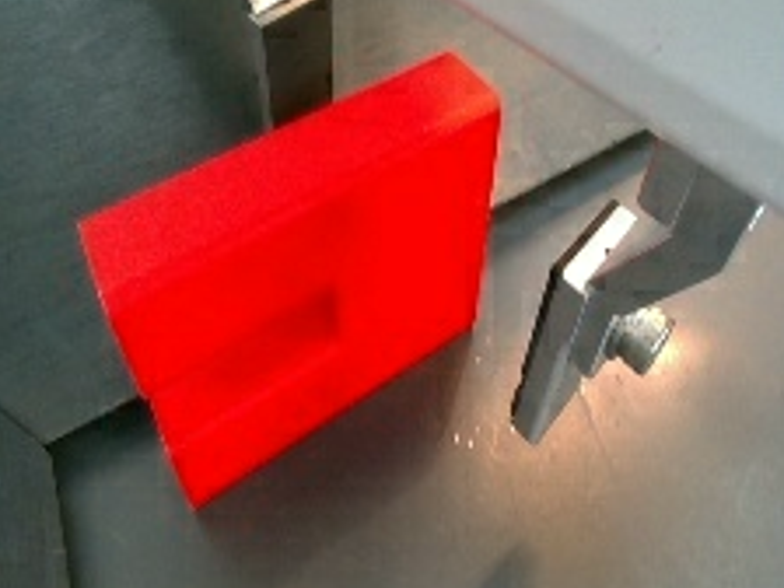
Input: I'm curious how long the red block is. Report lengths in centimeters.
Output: 9.8cm
